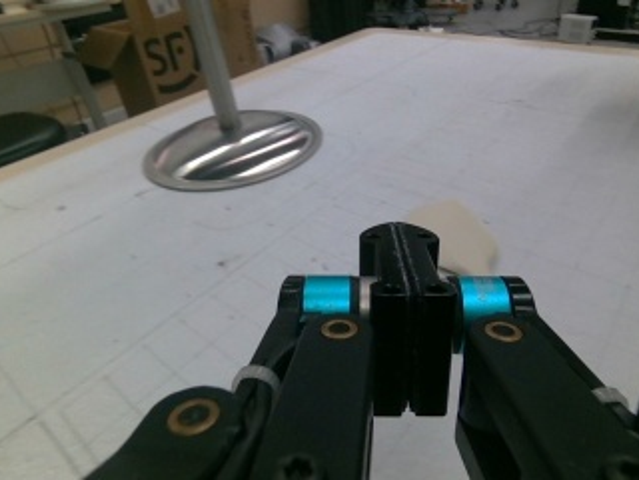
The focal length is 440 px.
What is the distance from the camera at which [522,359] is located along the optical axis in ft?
0.20

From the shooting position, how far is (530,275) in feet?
0.69

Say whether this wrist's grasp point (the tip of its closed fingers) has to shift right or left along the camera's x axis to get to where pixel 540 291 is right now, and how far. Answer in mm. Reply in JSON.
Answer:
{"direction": "right", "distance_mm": 89}

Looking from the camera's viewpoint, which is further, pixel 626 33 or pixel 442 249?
pixel 626 33

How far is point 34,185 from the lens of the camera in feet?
1.18

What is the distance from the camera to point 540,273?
21.2cm

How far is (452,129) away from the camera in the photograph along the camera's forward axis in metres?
0.36

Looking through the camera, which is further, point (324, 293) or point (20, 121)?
point (20, 121)

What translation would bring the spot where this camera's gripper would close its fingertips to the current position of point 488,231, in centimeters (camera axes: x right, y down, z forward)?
(7.9, -1.3, 13.1)

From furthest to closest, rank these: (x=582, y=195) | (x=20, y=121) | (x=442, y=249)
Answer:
(x=20, y=121) > (x=582, y=195) > (x=442, y=249)

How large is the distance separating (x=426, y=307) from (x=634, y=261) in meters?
0.20

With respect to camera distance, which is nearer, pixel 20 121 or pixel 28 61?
pixel 20 121

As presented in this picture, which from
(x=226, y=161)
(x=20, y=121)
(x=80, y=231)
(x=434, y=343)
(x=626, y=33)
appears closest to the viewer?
(x=434, y=343)

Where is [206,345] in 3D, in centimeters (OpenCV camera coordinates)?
(-5.1, 4.8, 20.3)

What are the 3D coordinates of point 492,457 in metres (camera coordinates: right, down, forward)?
(0.026, 0.033, 0.064)

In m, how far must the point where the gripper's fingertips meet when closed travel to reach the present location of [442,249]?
0.13

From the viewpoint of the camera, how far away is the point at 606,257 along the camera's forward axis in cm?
21.4

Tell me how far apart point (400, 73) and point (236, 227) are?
0.32m

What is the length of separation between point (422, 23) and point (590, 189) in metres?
3.66

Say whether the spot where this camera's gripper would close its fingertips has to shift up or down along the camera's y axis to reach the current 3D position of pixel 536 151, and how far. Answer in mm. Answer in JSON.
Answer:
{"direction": "up", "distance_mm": 74}

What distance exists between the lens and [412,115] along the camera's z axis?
391 millimetres

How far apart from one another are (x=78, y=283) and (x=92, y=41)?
5.662 ft

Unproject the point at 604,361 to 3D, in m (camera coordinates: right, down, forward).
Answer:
(0.117, 0.050, 0.168)

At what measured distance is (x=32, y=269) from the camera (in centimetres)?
26.8

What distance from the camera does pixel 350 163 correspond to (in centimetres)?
32.9

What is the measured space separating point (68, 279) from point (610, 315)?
0.28m

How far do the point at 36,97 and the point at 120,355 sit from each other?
6.539 feet
